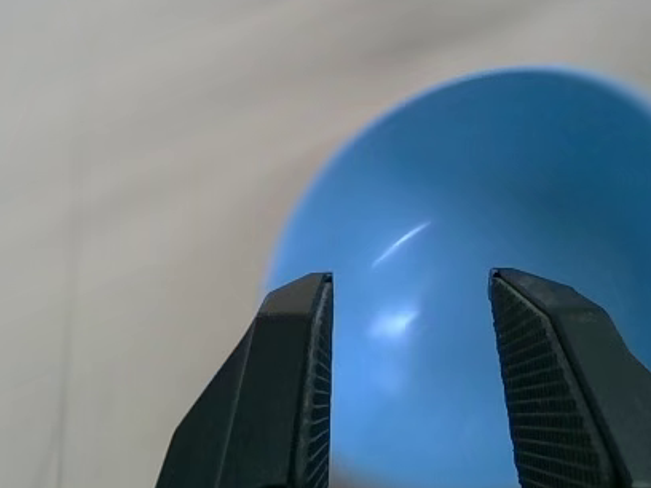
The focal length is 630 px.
How far off is the spot at (x=567, y=82) from whoever took this picture?
18 cm
For this image, determine the depth of the spot at (x=594, y=83).
18 cm
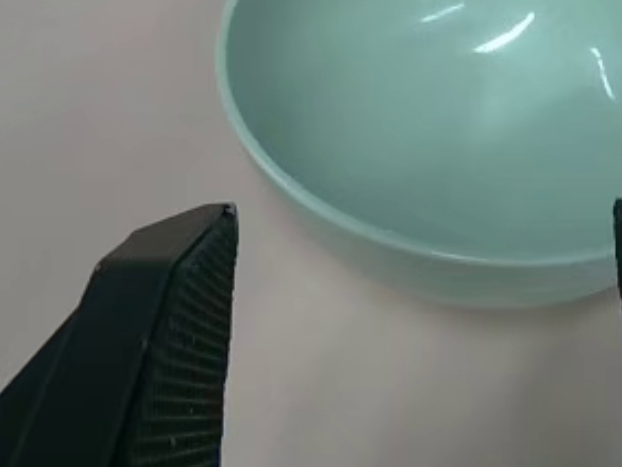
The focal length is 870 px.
How far off is the spot at (x=246, y=104) from whoever took this picture?
21 cm
For this image, determine the depth of the spot at (x=384, y=393).
20 cm
